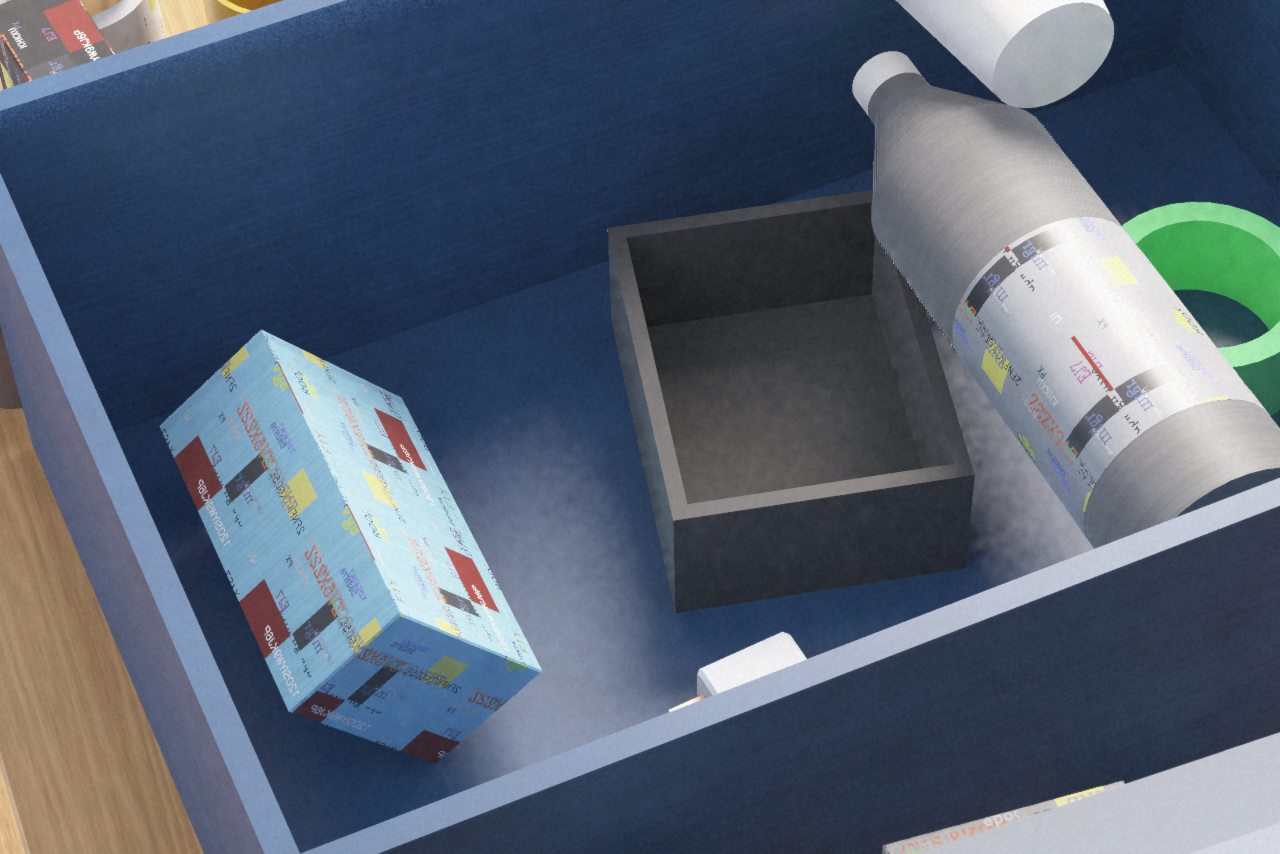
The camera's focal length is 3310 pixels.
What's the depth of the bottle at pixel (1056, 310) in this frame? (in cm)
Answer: about 135 centimetres
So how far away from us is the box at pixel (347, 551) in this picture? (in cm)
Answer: about 133 centimetres
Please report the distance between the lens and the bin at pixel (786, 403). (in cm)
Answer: about 151 centimetres
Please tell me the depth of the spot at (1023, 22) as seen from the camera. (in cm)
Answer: about 140 centimetres
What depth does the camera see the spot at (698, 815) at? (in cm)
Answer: about 119 centimetres
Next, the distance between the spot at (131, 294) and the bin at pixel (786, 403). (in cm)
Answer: about 30 centimetres
